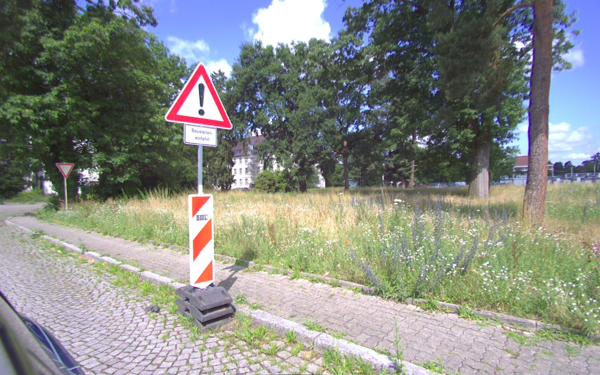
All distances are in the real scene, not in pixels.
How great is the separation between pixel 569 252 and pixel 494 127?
19.7 m

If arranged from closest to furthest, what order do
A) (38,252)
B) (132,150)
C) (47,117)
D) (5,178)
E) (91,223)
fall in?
(38,252), (91,223), (47,117), (132,150), (5,178)

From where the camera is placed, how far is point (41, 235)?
1017cm

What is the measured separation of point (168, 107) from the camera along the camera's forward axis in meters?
3.51

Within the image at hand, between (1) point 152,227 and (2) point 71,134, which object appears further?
(2) point 71,134

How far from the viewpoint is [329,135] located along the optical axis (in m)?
42.1

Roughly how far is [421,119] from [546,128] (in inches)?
685

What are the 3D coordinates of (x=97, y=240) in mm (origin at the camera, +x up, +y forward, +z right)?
(-1479, 8806, -5577)

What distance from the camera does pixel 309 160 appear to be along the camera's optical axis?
4448cm

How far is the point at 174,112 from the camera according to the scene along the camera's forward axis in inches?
138

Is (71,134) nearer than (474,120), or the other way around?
(71,134)

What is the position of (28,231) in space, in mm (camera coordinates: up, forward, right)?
(-1609, 11469, -9811)

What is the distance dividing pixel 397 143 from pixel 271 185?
18.1m

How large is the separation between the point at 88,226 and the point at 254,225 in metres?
7.79

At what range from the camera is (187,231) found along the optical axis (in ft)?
24.3

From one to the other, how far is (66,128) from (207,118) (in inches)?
656

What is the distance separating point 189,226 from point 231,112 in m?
4.43

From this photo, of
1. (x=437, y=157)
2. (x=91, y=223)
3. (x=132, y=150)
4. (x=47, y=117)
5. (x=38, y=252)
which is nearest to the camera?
(x=38, y=252)

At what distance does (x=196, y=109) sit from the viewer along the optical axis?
3.70 meters

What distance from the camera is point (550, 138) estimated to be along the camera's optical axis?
9.44m

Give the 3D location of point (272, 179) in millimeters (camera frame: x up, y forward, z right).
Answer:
(889, 41060, -2936)

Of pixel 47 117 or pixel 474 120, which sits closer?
pixel 47 117

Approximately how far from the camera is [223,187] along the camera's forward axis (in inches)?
2482
